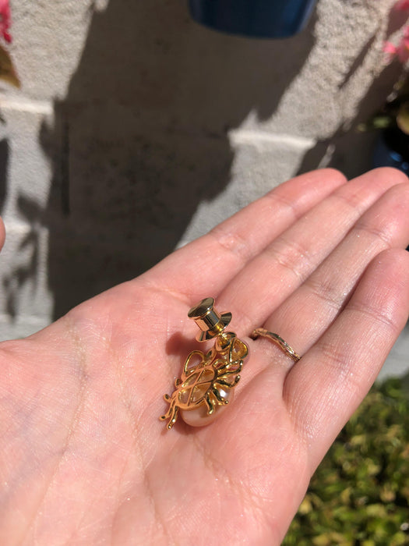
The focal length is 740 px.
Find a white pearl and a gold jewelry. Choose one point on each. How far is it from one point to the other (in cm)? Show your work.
White pearl: pixel (202, 411), depth ≈ 17.1 cm
Gold jewelry: pixel (206, 370), depth ≈ 18.5 cm
Gap in the image plane ≈ 0.8 cm
Depth gap = 18.5 − 17.1 = 1.4 cm
Distance = √(gap in the image plane² + depth gap²) = √(0.8² + 1.4²) = 1.6 cm
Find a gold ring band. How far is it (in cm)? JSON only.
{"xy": [276, 341], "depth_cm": 18.6}
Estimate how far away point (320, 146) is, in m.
0.24
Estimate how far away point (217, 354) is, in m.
0.19
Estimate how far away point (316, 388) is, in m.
0.17
